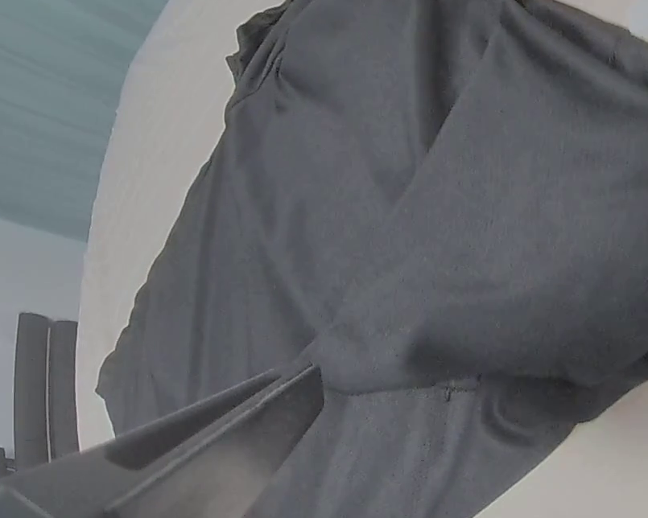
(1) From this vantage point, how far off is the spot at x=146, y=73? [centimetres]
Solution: The camera is 93 cm from the spot at x=146, y=73.
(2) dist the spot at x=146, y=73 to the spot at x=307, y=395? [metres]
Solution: Close to 1.03 m.
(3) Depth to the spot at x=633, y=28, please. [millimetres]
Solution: About 108 mm.
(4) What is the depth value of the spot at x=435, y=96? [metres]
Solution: Maybe 0.17 m.
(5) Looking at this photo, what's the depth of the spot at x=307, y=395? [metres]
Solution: About 0.10 m from the camera.
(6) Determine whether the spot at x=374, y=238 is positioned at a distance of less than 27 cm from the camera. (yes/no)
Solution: Yes
